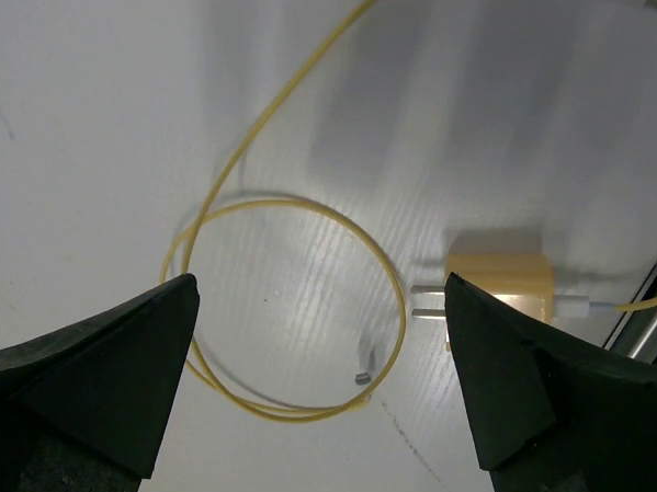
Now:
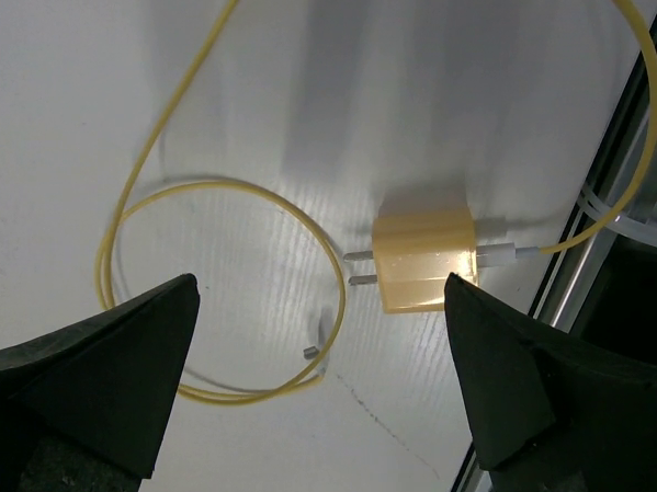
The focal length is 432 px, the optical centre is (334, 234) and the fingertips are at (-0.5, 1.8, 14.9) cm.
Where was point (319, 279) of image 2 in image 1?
[379, 307]
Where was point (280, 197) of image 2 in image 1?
[352, 223]
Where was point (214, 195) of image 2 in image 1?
[287, 213]
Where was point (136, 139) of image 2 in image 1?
[215, 152]
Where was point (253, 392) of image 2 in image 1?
[298, 409]
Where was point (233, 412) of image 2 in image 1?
[274, 426]
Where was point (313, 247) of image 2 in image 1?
[378, 274]
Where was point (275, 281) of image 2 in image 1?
[336, 303]
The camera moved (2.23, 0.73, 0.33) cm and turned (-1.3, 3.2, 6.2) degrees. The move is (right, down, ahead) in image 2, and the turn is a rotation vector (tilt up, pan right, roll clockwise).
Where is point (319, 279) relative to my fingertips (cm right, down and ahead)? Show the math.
Same point in image 1: (379, 307)
Lens distortion: small
Without the rotation = (379, 307) rotated by (1.3, -3.2, -6.2) degrees = (362, 293)
Shift in x = 362 − 319 = 43 px
Pixels from centre = 362 − 334 = 28 px
Depth = (focal length × move right − pixels from centre × move ahead) / shift = (432 × 2.23 − 28 × 0.33) / 43 = (963.36 − 9.24) / 43 = 954.12 / 43 = 22.2 cm
Right of the camera = (x − centre x) × depth / focal length = (319 − 334) × 22.2 / 432 = -0.8 cm
Down from the camera = (y − centre y) × depth / focal length = (279 − 234) × 22.2 / 432 = 2.3 cm
From the fingertips = (right, down, depth) − fingertips = (-0.8, 2.3, 22.2) − (-0.5, 1.8, 14.9) = (-0.3, 0.5, 7.3) cm
Between the fingers? no
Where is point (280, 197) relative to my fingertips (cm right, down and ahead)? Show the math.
Same point in image 1: (352, 223)
Lens distortion: small
Without the rotation = (352, 223) rotated by (1.3, -3.2, -6.2) degrees = (326, 213)
Shift in x = 326 − 280 = 46 px
Pixels from centre = 326 − 334 = -8 px
Depth = (focal length × move right − pixels from centre × move ahead) / shift = (432 × 2.23 − (-8) × 0.33) / 46 = (963.36 − (-2.64)) / 46 = 966 / 46 = 21.0 cm
Right of the camera = (x − centre x) × depth / focal length = (280 − 334) × 21.0 / 432 = -2.6 cm
Down from the camera = (y − centre y) × depth / focal length = (197 − 234) × 21.0 / 432 = -1.8 cm
From the fingertips = (right, down, depth) − fingertips = (-2.6, -1.8, 21.0) − (-0.5, 1.8, 14.9) = (-2.1, -3.6, 6.1) cm
Between the fingers? no
